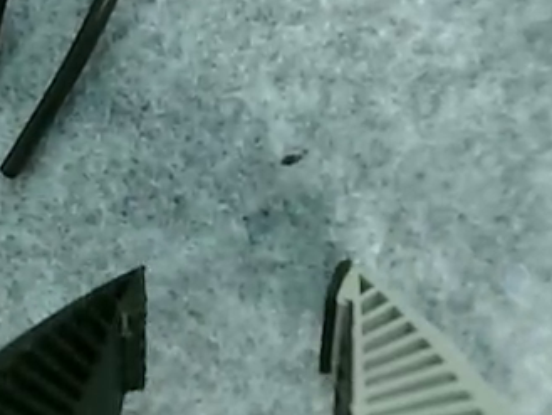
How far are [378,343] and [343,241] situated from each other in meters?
0.02

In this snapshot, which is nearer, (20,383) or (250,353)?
(20,383)

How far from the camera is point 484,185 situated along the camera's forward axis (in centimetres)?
12.4

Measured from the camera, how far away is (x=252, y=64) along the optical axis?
4.80 inches

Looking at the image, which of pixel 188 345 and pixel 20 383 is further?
pixel 188 345

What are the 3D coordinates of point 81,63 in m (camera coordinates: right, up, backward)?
(-0.031, 0.023, -0.119)

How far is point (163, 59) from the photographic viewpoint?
0.12 m

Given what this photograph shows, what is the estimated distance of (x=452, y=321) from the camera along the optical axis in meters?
0.13

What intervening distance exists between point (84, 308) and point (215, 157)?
32mm

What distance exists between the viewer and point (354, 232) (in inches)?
4.93

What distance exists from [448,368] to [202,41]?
0.200 ft

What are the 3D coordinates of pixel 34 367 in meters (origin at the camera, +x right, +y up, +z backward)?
(-0.032, -0.021, -0.099)

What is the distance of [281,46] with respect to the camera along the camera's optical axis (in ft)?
0.40

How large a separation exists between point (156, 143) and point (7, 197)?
0.03m

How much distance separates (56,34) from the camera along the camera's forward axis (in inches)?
4.84

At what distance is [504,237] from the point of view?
12.5cm

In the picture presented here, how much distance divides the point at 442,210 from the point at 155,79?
0.05m

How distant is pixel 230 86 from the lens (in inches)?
4.83

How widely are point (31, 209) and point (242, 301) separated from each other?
1.55 inches

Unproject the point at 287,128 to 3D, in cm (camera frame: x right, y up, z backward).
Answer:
(0.2, 1.3, -12.3)

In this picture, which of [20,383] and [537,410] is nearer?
[20,383]
